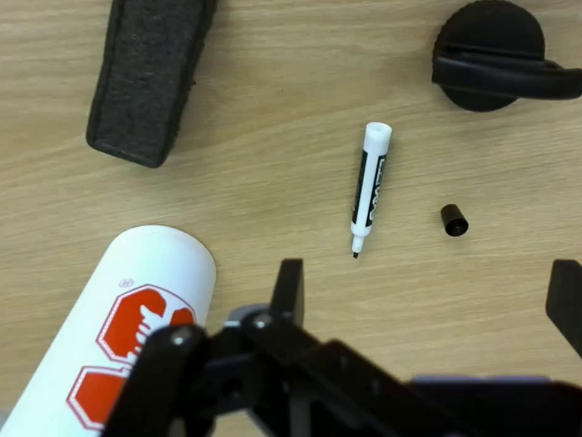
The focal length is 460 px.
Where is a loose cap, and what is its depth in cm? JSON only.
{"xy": [454, 220], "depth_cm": 35.6}
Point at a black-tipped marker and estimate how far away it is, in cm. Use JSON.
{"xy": [371, 186], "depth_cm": 33.9}
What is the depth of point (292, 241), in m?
0.384
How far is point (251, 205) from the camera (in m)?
0.362
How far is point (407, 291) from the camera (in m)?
0.425
